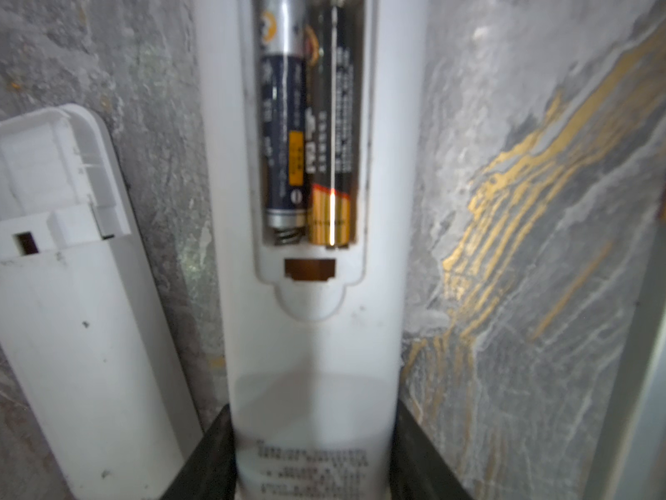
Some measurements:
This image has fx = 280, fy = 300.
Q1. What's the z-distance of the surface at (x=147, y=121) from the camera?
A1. 7.9 cm

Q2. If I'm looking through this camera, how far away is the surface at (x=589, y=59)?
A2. 7.1 cm

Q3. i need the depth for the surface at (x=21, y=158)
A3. 7.8 cm

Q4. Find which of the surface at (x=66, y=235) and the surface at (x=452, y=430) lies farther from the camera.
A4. the surface at (x=452, y=430)

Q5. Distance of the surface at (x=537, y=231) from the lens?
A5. 8.0 cm

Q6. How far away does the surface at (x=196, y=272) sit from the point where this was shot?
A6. 8.9 cm

